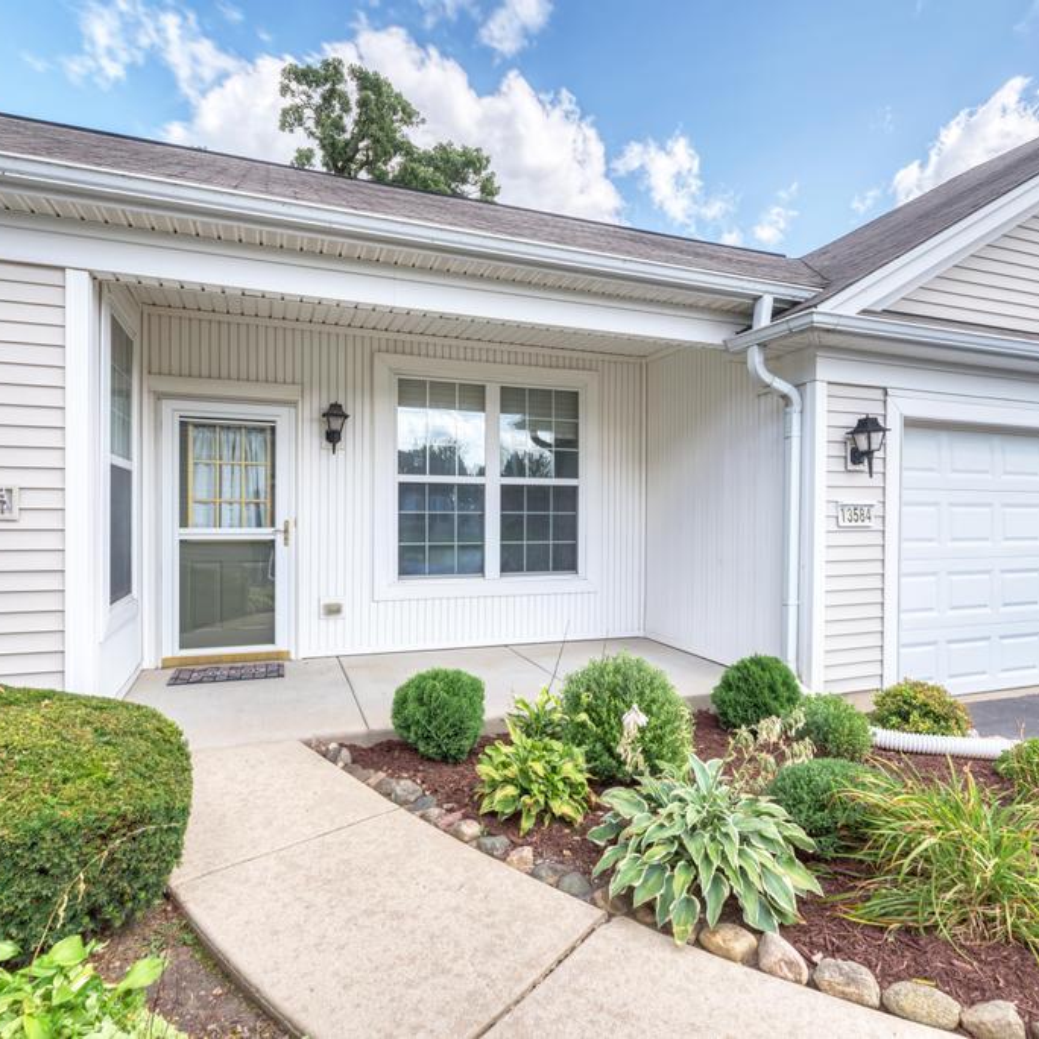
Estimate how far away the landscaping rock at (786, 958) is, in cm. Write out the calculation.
Endpoints: (757, 948), (809, 967)
Real span: about 15.6 cm
Span in pixels = sqrt((809 - 757)^2 + (967 - 948)^2) = 55 px
Focal length: about 640 px
Distance = focal length * real span / span in pixels = 640 * 15.6 / 55 = 181.5 cm
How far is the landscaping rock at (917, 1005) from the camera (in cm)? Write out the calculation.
Endpoints: (882, 992), (960, 1015)
Real span: about 21.0 cm
Span in pixels = sqrt((960 - 882)^2 + (1015 - 992)^2) = 81 px
Distance = focal length * real span / span in pixels = 640 * 21.0 / 81 = 165.9 cm
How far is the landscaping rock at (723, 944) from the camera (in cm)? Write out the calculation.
Endpoints: (697, 934), (757, 954)
Real span: about 18.4 cm
Span in pixels = sqrt((757 - 697)^2 + (954 - 934)^2) = 63 px
Distance = focal length * real span / span in pixels = 640 * 18.4 / 63 = 186.9 cm
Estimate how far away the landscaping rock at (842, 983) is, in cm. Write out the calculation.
Endpoints: (812, 969), (881, 991)
Real span: about 19.4 cm
Span in pixels = sqrt((881 - 812)^2 + (991 - 969)^2) = 72 px
Distance = focal length * real span / span in pixels = 640 * 19.4 / 72 = 172.4 cm
